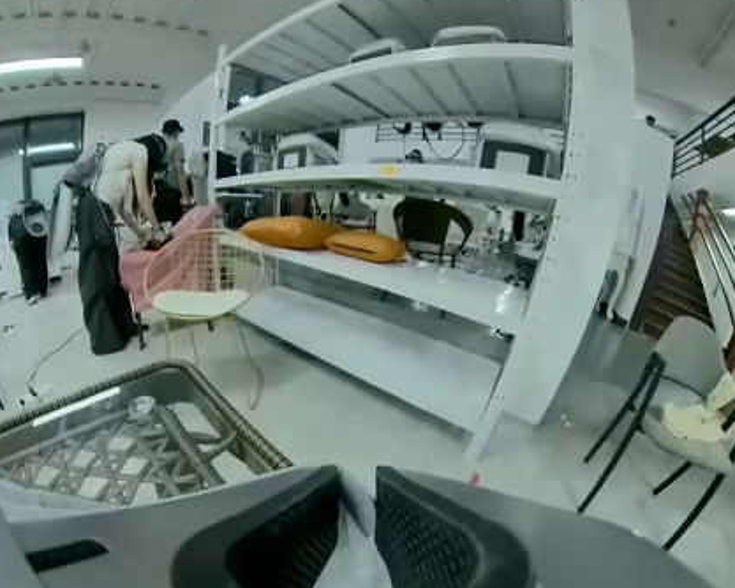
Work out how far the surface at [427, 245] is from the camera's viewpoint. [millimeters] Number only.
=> 1681
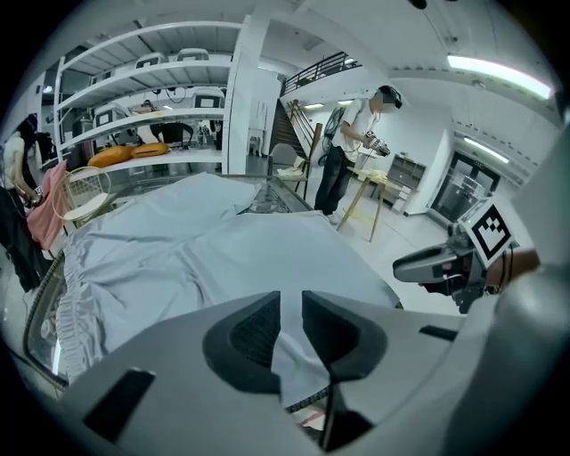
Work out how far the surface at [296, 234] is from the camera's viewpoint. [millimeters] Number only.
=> 254
